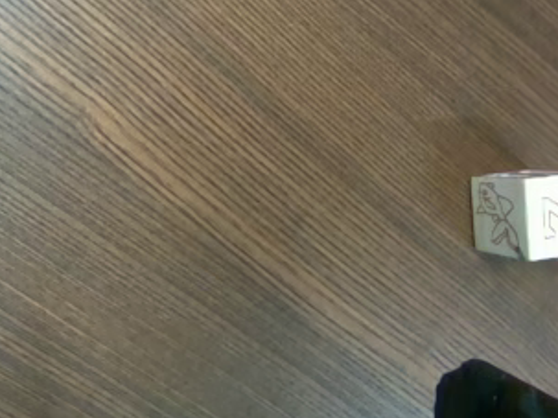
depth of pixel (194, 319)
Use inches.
It's 8.6 in away.

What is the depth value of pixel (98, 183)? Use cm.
The camera is 20.3 cm from pixel (98, 183).

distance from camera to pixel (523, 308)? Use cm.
Around 27.4 cm.

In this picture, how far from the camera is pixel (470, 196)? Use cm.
Roughly 26.0 cm.

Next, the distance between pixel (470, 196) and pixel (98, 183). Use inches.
5.9 in or so.

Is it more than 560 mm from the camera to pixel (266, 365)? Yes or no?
no

